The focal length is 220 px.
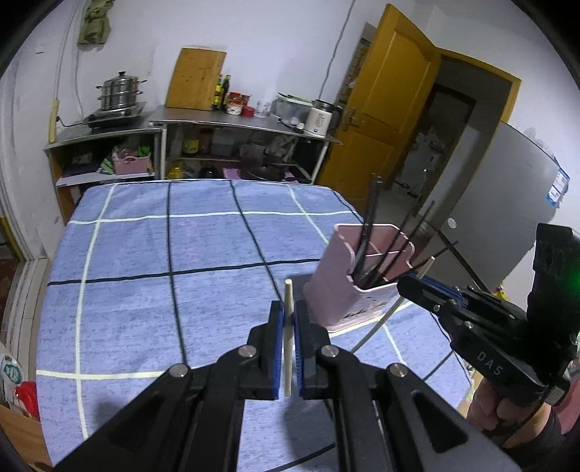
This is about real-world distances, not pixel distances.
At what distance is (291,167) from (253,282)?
1478 millimetres

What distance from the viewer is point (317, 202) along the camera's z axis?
62.2cm

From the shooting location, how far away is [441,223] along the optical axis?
2.454m

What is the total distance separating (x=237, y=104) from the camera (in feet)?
4.026

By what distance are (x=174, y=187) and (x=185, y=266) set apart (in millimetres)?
249

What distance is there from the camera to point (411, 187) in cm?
339.9

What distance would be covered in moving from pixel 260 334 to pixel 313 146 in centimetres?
174.7

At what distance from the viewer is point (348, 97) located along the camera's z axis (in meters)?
1.260

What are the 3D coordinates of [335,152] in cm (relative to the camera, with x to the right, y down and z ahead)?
(35.2, -70.9, 149.9)

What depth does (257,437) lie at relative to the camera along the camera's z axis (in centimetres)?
19.1

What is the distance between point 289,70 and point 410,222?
7.594 feet

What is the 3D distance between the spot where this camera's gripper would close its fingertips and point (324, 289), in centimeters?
20.6

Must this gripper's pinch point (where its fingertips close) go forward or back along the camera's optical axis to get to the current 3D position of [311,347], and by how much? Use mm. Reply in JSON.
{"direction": "back", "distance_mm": 50}

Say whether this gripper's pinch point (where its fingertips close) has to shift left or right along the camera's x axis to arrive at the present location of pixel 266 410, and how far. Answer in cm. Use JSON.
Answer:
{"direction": "left", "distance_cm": 2.5}

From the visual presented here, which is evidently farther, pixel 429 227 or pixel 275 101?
pixel 429 227

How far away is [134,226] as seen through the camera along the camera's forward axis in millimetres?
361

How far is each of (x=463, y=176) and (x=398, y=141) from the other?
127.0 centimetres

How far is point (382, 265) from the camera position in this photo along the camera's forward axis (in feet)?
1.109

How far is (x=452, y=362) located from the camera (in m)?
0.334

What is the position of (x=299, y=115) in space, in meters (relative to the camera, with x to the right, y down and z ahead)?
(0.083, -0.911, 1.323)

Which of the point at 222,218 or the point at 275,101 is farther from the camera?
the point at 275,101

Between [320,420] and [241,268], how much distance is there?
0.878 ft

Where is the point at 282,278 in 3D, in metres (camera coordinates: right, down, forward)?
(-0.007, 0.050, 0.382)

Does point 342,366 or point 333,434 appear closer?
point 342,366

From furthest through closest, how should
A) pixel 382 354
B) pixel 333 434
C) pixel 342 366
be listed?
1. pixel 382 354
2. pixel 333 434
3. pixel 342 366

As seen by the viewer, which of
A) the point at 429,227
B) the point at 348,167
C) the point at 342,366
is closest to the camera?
the point at 342,366

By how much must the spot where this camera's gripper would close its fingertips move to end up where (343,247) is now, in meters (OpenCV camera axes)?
(0.072, -0.038, 0.149)
